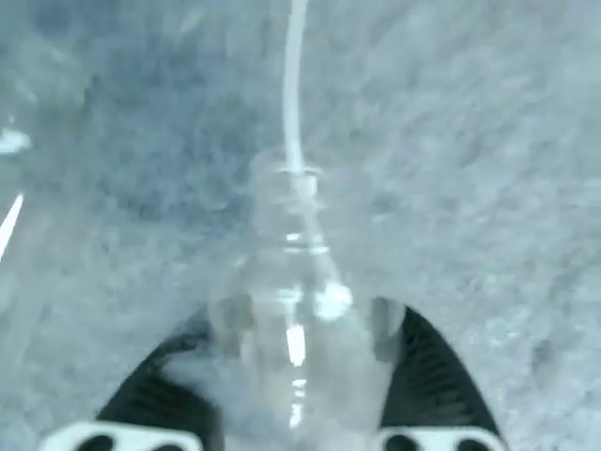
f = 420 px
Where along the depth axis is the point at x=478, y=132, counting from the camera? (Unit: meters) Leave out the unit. 0.136
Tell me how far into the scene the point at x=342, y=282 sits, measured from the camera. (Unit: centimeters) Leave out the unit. 14.0
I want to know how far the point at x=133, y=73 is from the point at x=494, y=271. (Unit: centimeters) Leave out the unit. 13.5
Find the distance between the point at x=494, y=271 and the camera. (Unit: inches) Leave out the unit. 5.9
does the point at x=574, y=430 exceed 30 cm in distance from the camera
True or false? false
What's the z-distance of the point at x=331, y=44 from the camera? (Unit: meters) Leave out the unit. 0.126
